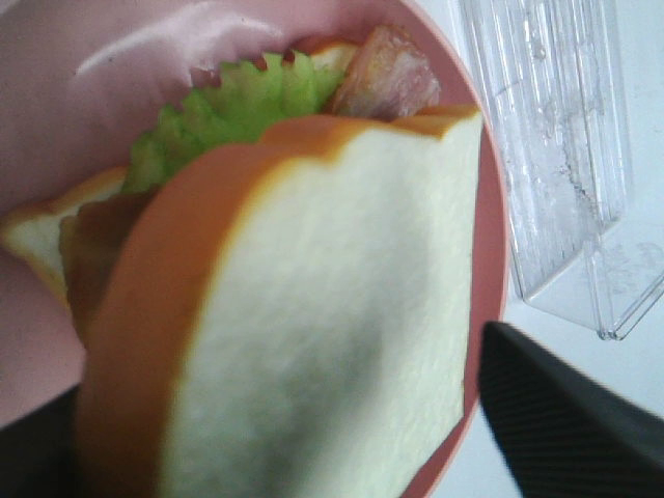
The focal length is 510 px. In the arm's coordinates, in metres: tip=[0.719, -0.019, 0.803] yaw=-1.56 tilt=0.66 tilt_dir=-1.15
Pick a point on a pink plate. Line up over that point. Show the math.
Pink plate: at (90, 67)
Where the gripper would land: (221, 303)
Offset right in the image ~ -0.038 m
Offset up in the image ~ 0.070 m
Image right, in the arm's axes = (cos(yaw), sin(yaw)) = (cos(-1.56), sin(-1.56)) = (0.011, -1.000)
Image up, in the arm's axes = (-sin(yaw), cos(yaw)) = (1.000, 0.011)
Move = offset right * image right + offset up * image up = -0.038 * (0.011, -1.000) + 0.070 * (1.000, 0.011) = (0.070, 0.039) m
New position = tip + move = (0.719, -0.019) + (0.070, 0.039) = (0.789, 0.020) m
Distance to move = sqrt(0.070**2 + 0.039**2) = 0.080 m
Lined up to begin with (within 0.02 m)? 0.080 >= 0.02, so no
